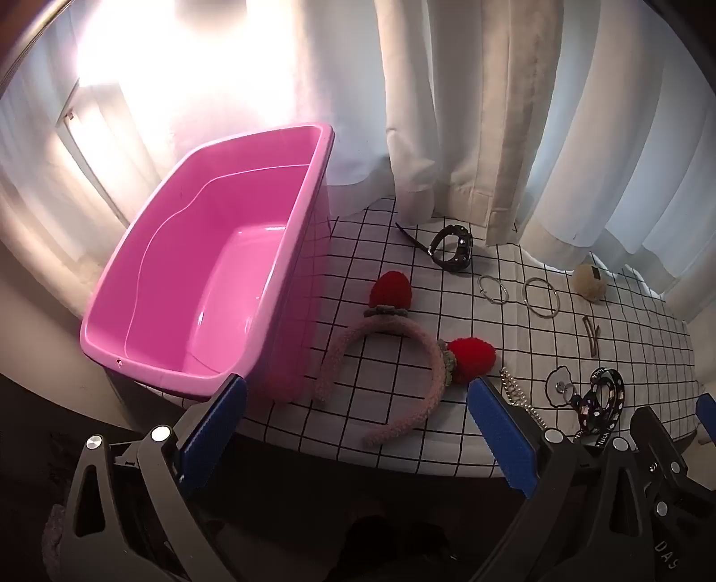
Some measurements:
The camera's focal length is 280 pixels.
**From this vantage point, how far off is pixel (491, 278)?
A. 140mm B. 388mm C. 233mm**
B. 388mm

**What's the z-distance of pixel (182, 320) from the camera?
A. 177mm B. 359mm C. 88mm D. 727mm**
B. 359mm

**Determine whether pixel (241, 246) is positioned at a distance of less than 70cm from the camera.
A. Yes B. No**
A. Yes

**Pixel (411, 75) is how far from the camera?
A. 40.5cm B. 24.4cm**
B. 24.4cm

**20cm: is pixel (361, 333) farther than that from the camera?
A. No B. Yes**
B. Yes

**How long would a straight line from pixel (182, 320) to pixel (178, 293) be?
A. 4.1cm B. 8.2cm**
A. 4.1cm

